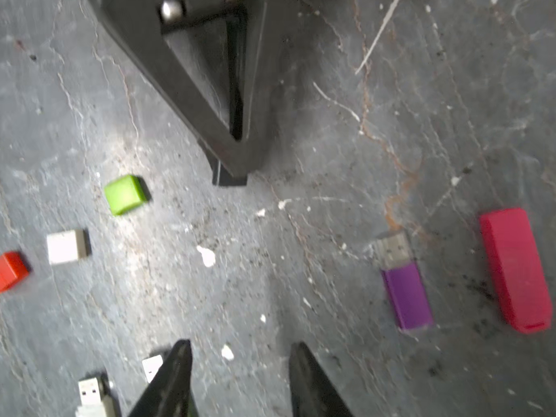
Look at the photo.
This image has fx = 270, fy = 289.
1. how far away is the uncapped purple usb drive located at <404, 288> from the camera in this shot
6.0 inches
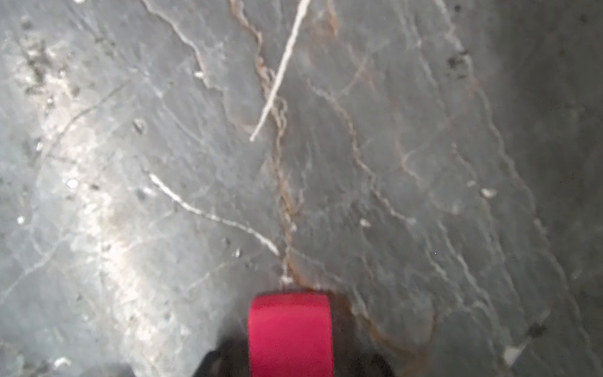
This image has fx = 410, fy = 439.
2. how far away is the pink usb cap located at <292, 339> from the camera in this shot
3.7 inches
